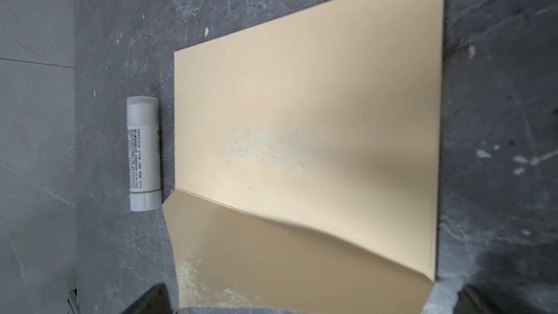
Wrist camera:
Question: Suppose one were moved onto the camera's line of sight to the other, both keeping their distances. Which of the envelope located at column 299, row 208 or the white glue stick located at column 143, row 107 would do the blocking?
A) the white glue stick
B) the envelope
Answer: B) the envelope

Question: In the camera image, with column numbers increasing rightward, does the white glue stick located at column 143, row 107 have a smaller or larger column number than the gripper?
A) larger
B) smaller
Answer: B) smaller

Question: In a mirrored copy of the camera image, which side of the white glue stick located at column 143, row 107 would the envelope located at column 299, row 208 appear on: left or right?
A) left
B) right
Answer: A) left

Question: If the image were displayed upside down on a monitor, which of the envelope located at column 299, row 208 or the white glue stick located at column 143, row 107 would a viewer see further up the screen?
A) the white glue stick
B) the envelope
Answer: B) the envelope

